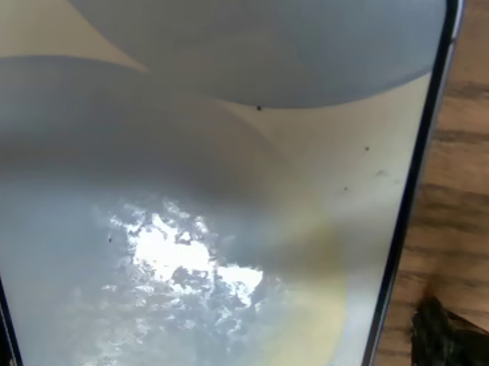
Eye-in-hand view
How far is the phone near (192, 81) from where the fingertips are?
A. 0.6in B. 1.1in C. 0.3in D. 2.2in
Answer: D
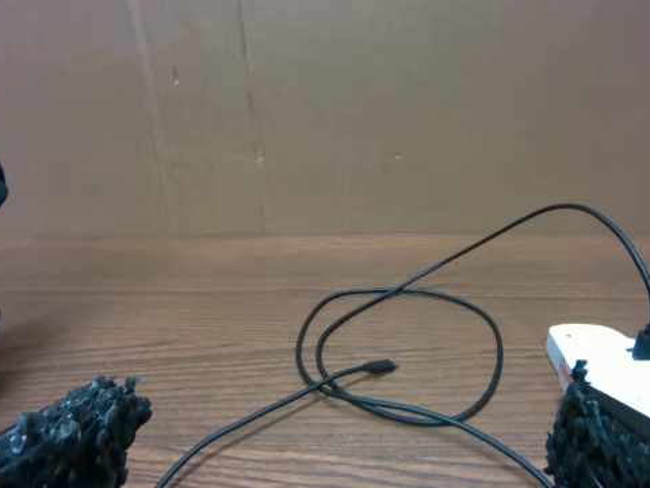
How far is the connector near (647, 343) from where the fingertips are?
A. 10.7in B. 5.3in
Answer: A
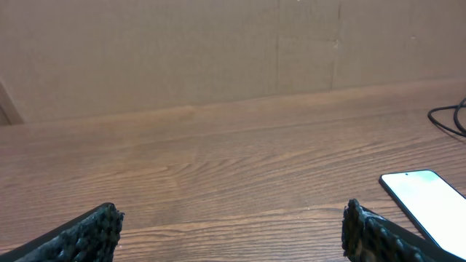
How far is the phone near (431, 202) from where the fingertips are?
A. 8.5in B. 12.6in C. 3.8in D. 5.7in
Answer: B
